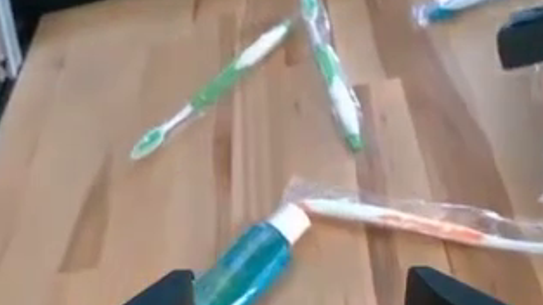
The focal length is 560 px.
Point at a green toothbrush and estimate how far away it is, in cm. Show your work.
Position in the image: (269, 42)
Endpoints: (131, 159), (291, 23)
Span in the image = sqrt((291 - 131)^2 + (159 - 23)^2) = 210 px
Physical span: about 18.5 cm
Distance from the camera = focal length * physical span / span in the image = 560 * 18.5 / 210 = 49.3 cm
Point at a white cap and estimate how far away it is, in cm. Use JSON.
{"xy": [288, 219], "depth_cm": 35.0}
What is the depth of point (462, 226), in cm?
33.1
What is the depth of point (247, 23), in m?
0.524
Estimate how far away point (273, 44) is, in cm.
48.6
